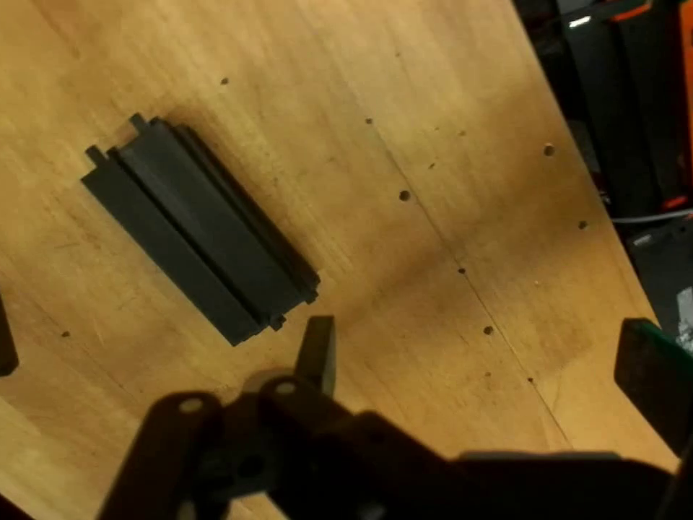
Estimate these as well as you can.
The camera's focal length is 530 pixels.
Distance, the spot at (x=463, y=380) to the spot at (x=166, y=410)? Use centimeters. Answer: Roughly 43.5 cm in a straight line.
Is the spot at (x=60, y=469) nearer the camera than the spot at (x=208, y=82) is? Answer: no
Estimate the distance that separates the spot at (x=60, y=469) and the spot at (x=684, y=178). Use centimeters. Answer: Around 67.4 cm.
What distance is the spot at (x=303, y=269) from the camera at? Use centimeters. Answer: 43.4 cm or so.
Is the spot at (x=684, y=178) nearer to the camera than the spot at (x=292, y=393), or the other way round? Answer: The spot at (x=292, y=393), by the look of it.
